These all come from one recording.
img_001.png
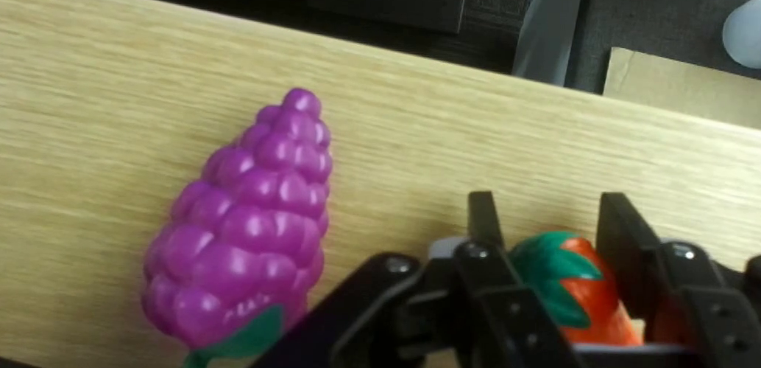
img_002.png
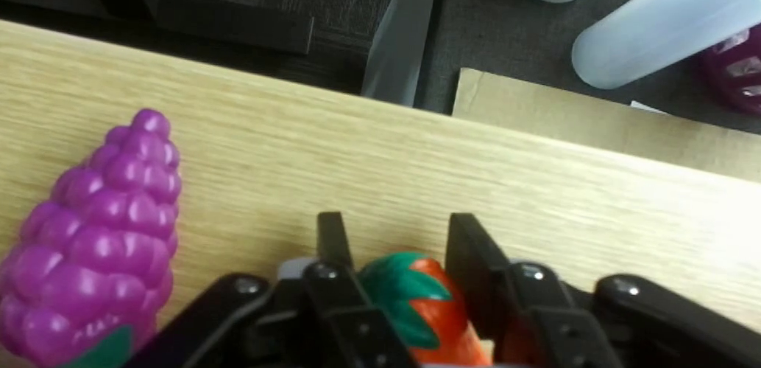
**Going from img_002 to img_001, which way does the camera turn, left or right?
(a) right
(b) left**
b

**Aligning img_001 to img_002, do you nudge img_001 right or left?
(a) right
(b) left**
b

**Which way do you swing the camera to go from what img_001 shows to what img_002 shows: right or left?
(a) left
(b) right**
b

